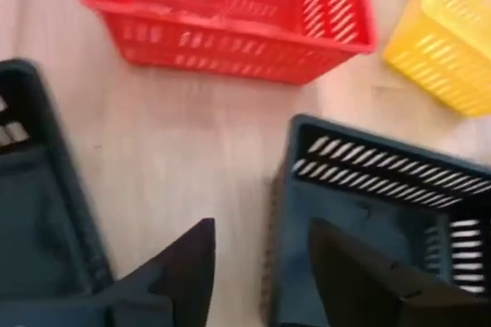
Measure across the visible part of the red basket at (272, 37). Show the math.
Actual span ≈ 13.8 cm
Edge pixels: (114, 39), (374, 39)
Span in pixels = 374 - 114 = 260 px
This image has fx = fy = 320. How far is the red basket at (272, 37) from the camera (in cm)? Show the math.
Distance = focal length · actual span / span in pixels = 320 · 13.8 / 260 = 17.0 cm
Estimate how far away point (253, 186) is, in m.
0.19
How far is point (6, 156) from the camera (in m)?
0.16
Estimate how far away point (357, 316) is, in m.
0.07
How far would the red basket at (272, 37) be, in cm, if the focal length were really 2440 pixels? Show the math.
Distance = focal length · actual span / span in pixels = 2440 · 13.8 / 260 = 129.5 cm
